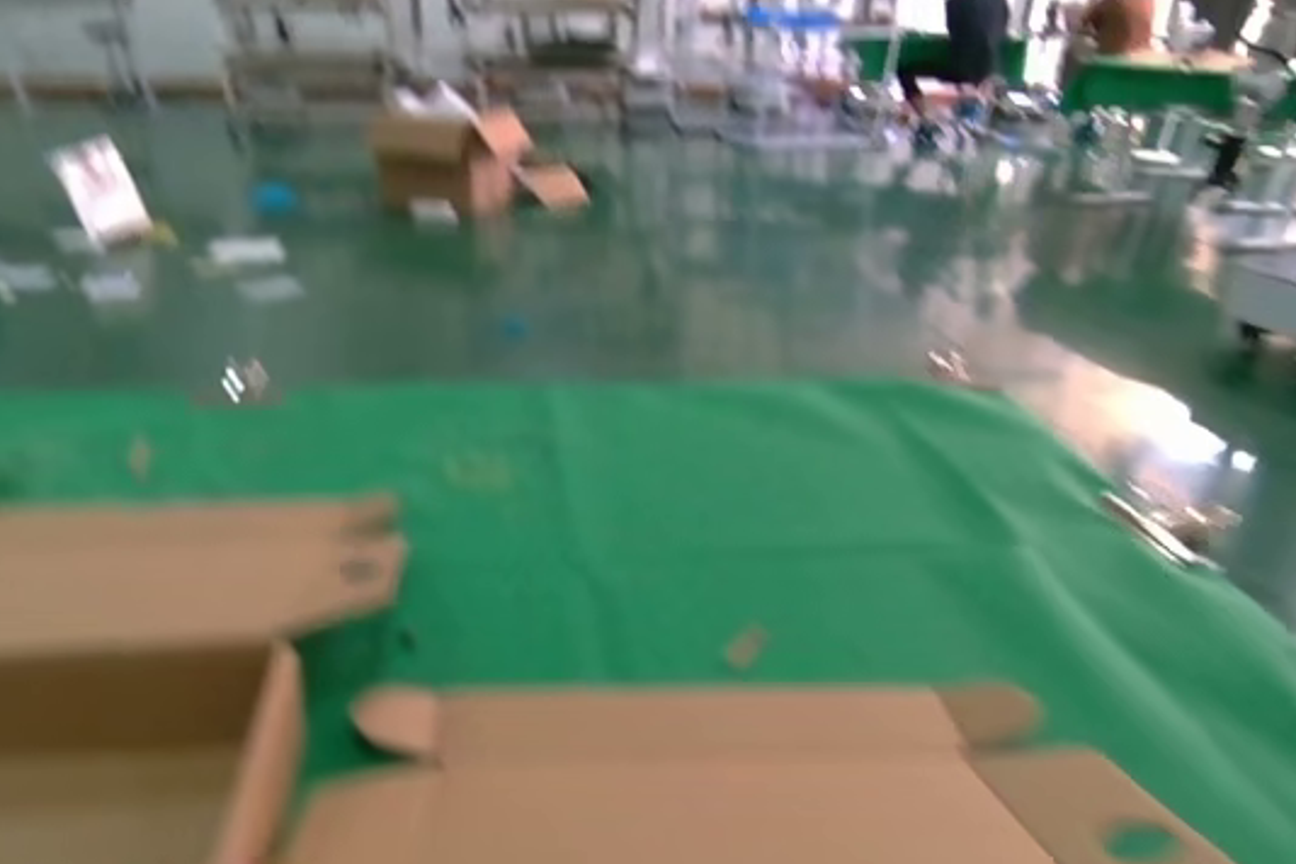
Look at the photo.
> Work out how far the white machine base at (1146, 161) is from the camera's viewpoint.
Roughly 4920 mm.
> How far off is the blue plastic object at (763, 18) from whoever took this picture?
That's 5355 mm.
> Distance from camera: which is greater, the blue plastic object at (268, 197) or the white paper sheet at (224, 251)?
The blue plastic object, by depth.
